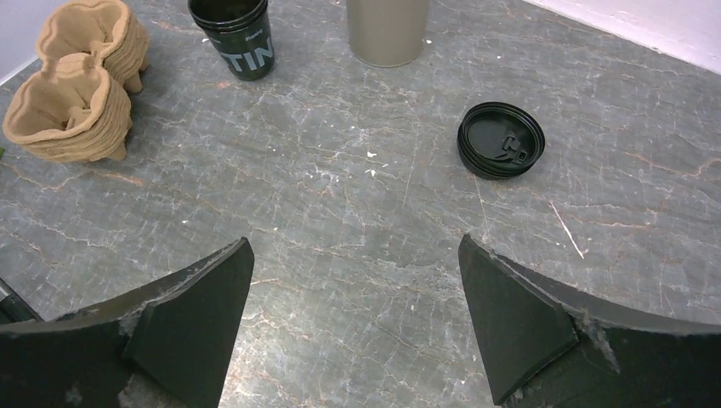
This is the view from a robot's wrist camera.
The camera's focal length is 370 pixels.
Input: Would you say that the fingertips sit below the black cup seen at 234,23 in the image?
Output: Yes.
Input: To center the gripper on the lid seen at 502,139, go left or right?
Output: Right for the lid seen at 502,139.
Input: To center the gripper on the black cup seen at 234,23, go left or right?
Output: Left for the black cup seen at 234,23.
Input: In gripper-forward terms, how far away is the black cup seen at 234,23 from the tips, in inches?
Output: It's 13.2in.
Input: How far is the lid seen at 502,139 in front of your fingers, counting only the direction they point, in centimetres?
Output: 23.9cm.
